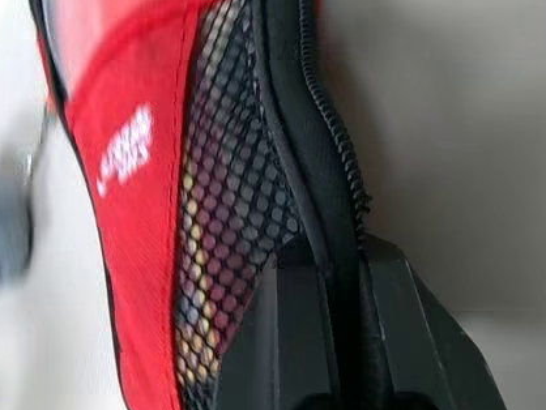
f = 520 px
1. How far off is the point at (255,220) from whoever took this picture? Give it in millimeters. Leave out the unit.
97
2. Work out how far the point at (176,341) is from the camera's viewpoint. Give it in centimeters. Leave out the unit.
11.7
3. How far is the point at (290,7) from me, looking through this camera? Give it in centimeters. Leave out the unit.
9.8
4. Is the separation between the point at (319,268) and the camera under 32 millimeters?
no
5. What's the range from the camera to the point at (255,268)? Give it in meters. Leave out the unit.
0.098
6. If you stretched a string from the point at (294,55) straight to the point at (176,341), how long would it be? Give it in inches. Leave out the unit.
2.7
